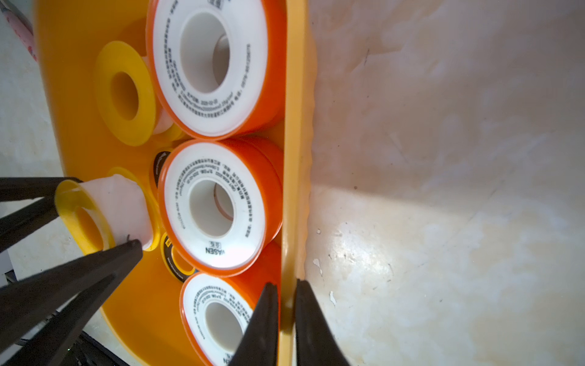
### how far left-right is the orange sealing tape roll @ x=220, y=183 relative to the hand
left 36 mm

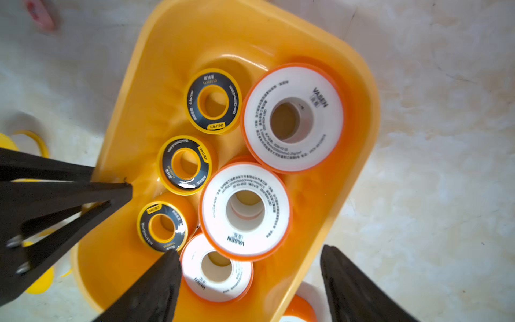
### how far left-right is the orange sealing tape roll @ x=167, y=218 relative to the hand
left 89 mm

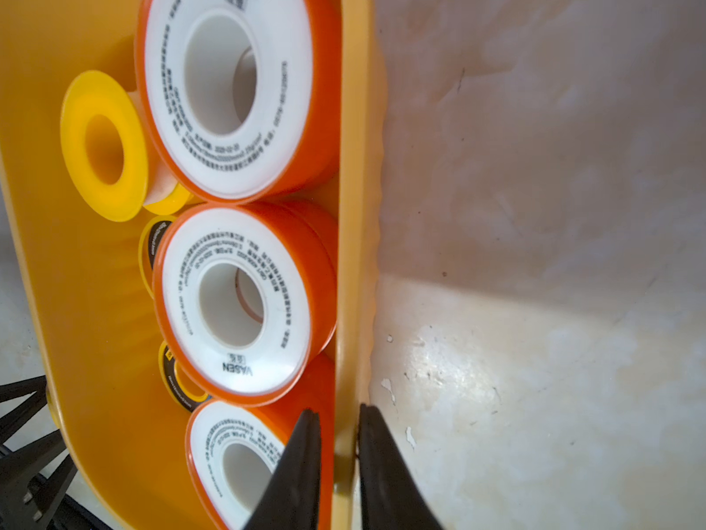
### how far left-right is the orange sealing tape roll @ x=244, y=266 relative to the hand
left 35 mm

